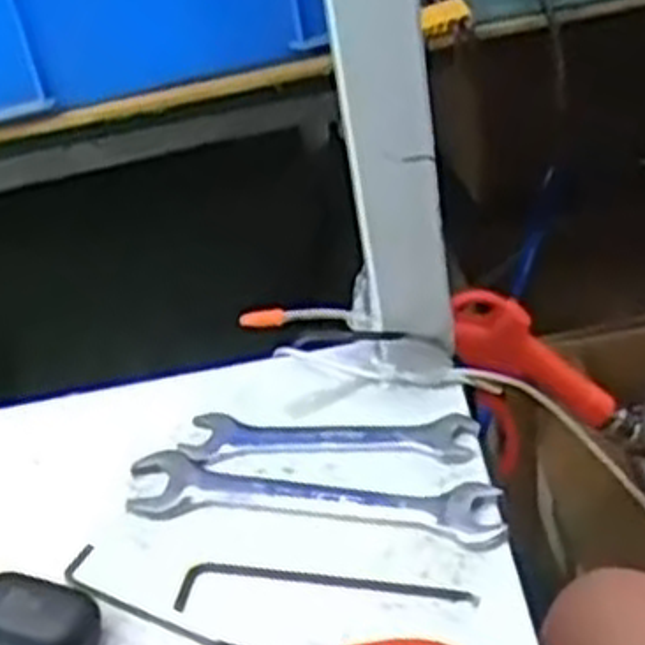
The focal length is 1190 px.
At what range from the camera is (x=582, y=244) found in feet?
3.858

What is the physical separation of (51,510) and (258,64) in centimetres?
26.8

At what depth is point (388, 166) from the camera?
1.890 ft

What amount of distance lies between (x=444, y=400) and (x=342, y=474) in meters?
0.074

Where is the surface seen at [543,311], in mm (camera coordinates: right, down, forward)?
(242, -13, 1287)

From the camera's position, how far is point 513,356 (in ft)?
2.367

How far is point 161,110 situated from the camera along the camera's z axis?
683 millimetres

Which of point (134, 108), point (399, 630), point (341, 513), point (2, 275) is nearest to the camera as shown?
point (399, 630)

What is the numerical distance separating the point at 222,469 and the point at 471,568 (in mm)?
146

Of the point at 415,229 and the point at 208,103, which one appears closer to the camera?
the point at 415,229

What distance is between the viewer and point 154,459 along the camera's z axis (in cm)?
64.7

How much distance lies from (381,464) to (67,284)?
3.846 ft

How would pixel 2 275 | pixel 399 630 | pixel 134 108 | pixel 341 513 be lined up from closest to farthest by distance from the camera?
pixel 399 630 < pixel 341 513 < pixel 134 108 < pixel 2 275

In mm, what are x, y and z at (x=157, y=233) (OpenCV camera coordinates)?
(-225, -122, 1645)

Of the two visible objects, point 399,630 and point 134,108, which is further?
point 134,108

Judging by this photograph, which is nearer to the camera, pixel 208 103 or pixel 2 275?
pixel 208 103

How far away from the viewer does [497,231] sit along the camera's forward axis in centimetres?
142.9

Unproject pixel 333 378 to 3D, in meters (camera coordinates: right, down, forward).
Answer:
(0.007, 0.031, 0.673)

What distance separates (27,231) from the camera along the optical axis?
165.8 cm

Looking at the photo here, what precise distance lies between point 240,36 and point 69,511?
0.274m

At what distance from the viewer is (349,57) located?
1.766ft

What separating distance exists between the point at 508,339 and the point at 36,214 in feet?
3.480

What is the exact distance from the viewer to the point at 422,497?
0.603m
